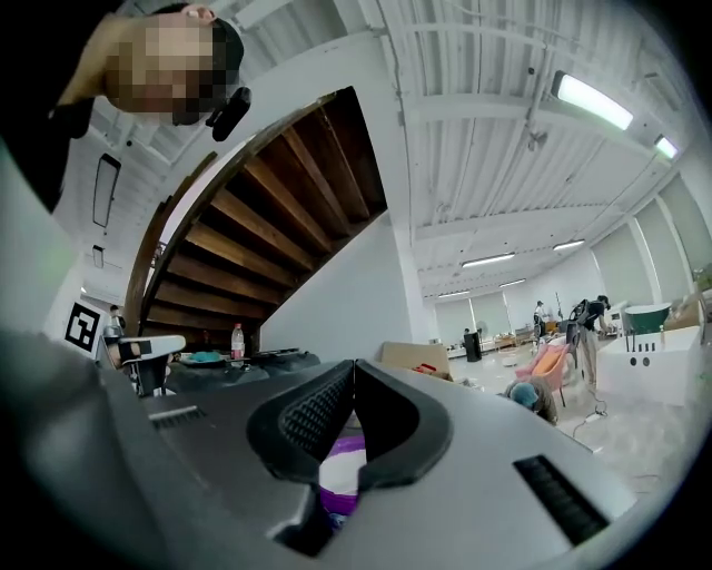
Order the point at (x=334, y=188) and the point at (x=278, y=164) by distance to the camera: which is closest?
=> the point at (x=278, y=164)
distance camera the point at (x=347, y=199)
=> 5ft
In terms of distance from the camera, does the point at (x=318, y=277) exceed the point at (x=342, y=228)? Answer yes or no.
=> yes
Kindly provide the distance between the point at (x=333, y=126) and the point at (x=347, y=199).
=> 2ft
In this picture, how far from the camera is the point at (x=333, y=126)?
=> 3ft
